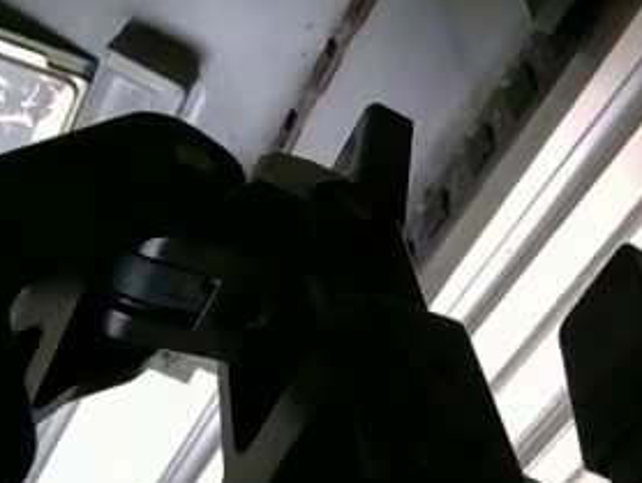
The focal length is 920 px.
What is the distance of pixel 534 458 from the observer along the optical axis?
0.251 m

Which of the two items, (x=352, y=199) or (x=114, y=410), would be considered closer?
(x=352, y=199)

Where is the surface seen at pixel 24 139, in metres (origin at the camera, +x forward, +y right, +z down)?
(0.202, -0.061, -0.021)

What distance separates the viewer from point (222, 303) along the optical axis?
0.352 ft

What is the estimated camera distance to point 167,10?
0.630 feet

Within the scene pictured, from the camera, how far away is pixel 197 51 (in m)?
0.196

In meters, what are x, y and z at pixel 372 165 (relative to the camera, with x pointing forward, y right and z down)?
(0.132, 0.008, -0.011)

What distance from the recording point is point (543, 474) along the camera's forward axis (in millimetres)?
253

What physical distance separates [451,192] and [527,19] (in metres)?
0.039

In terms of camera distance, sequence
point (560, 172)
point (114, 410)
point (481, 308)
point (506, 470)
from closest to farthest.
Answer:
point (506, 470), point (560, 172), point (481, 308), point (114, 410)

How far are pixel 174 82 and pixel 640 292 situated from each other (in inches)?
4.02

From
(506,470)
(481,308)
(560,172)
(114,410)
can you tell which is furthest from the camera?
(114,410)

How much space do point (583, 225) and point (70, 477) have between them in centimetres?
16.1

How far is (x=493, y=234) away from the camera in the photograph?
21.6 centimetres

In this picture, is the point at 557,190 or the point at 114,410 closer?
the point at 557,190

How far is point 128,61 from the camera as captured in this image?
0.615 feet

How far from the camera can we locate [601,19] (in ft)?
0.531

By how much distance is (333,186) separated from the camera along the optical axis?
123mm

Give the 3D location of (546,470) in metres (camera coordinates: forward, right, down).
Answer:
(0.251, 0.064, 0.065)

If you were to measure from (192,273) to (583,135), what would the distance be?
0.411ft

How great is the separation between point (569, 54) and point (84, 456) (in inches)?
6.96

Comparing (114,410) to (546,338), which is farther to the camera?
(114,410)

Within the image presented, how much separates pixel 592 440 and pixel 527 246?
93 mm
